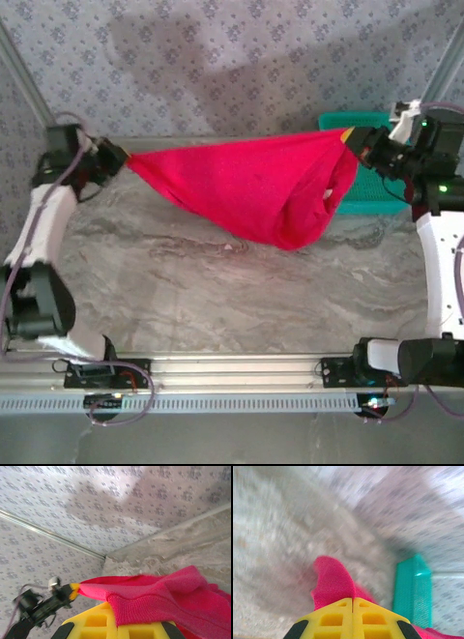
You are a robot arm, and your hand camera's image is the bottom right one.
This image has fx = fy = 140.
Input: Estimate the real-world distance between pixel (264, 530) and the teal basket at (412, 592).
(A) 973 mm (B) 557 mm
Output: B
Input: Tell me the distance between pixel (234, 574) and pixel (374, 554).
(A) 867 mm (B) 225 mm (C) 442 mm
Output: C
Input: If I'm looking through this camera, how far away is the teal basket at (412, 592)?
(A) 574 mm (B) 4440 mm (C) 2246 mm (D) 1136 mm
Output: A
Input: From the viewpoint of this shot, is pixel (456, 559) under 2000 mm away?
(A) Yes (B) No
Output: A
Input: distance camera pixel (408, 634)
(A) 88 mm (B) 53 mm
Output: B
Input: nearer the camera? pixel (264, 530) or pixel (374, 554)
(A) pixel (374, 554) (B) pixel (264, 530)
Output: B
